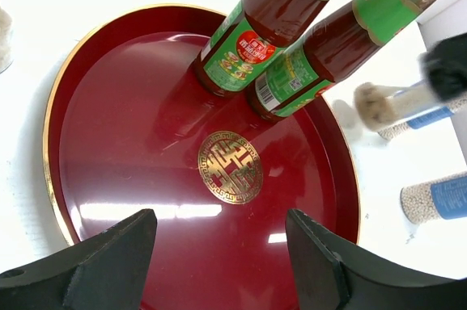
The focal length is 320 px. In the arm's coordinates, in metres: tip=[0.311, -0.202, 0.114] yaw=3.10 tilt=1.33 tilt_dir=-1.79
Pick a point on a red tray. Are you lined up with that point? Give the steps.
Red tray: pixel (137, 138)
Going straight down, the gripper lands at: (147, 248)
Gap right in the picture ≈ -0.016 m
Gap up in the picture ≈ 0.083 m
Picture right, in the arm's axes = (cos(yaw), sin(yaw)) = (cos(3.10), sin(3.10)) = (-0.999, 0.042)
Picture up, in the arm's axes = (-sin(yaw), cos(yaw)) = (-0.042, -0.999)
Move = gap right · picture right + gap up · picture up = -0.016 · (-0.999, 0.042) + 0.083 · (-0.042, -0.999) = (0.012, -0.084) m
Goal = tip + move = (0.311, -0.202) + (0.012, -0.084) = (0.323, -0.286) m
Length of the move = √(0.012² + (-0.084)²) = 0.085 m
Lined up (within 0.02 m)? 0.085 ≥ 0.02, so no
